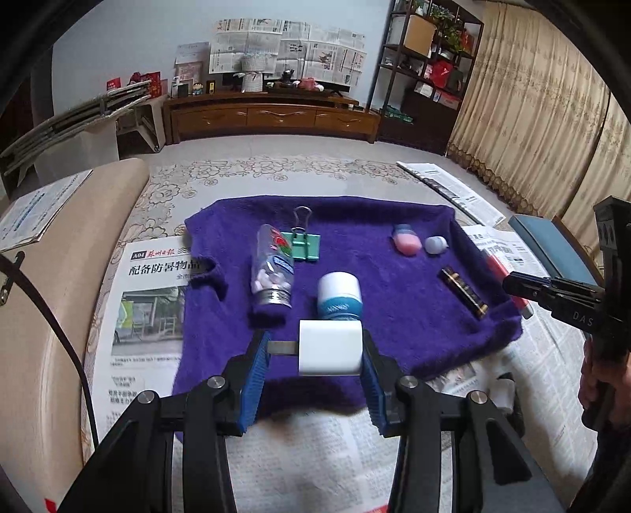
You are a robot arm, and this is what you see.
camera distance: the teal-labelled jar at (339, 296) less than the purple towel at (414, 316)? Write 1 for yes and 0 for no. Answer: 1
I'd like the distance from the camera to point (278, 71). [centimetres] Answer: About 143.1 centimetres
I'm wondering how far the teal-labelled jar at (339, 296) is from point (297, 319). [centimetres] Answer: About 4.5 centimetres
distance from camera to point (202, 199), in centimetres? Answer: About 31.5 centimetres
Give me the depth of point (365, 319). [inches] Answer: About 8.5 inches
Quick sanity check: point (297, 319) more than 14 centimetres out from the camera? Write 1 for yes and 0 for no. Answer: 1
